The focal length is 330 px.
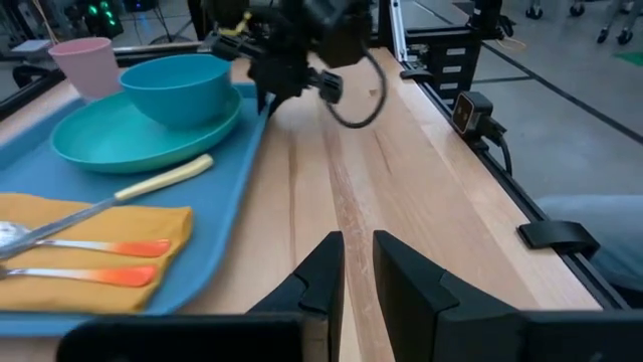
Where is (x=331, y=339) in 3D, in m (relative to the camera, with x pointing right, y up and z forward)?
(0.001, -0.031, 0.065)

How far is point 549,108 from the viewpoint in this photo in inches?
99.10

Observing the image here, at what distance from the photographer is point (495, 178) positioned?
36.2 centimetres

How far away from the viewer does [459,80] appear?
84.3 centimetres

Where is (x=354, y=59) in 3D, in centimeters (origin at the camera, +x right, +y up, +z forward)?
(3.3, 13.8, 36.1)

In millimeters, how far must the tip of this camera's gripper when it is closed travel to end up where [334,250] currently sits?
22

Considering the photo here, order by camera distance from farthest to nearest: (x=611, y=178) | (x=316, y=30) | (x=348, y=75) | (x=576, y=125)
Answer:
(x=576, y=125), (x=611, y=178), (x=348, y=75), (x=316, y=30)

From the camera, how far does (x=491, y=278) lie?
256 millimetres

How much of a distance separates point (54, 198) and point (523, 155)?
7.513ft

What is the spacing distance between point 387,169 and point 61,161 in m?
0.412

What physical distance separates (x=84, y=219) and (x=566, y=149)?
2.512 metres

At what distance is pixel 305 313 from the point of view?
5.8cm

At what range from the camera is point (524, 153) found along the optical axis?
204.9cm

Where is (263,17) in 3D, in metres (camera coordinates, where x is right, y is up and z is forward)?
(-0.072, 0.197, 0.383)

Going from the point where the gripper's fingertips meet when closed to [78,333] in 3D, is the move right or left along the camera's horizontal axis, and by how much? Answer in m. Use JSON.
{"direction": "left", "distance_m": 0.038}

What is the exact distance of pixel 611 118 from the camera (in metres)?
2.309

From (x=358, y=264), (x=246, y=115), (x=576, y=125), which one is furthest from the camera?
(x=576, y=125)

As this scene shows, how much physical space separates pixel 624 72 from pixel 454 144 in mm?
3702

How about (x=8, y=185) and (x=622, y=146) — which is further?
(x=622, y=146)

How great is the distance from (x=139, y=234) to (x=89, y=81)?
33.4 cm

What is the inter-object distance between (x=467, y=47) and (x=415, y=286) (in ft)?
2.890

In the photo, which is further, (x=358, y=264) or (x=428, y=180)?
(x=428, y=180)

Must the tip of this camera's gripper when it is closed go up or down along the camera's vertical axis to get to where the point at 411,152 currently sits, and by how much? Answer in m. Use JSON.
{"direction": "up", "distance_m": 0.059}

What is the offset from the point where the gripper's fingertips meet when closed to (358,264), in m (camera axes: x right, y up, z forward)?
(0.018, -0.049, 0.163)

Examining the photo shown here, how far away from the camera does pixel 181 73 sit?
48.8 centimetres

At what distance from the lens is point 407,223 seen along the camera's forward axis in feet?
1.017

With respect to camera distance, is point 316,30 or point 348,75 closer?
point 316,30
